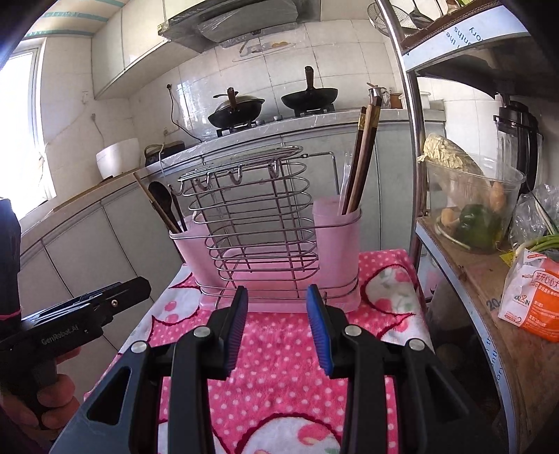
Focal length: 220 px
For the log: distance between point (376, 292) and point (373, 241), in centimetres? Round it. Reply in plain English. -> Going straight from point (376, 292) to point (373, 241) covers 77 centimetres.
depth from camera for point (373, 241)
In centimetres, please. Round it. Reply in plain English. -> Looking through the camera, point (373, 241) is about 102 centimetres away.
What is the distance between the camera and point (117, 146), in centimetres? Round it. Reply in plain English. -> From where the picture was taken, point (117, 146) is about 93 centimetres away.
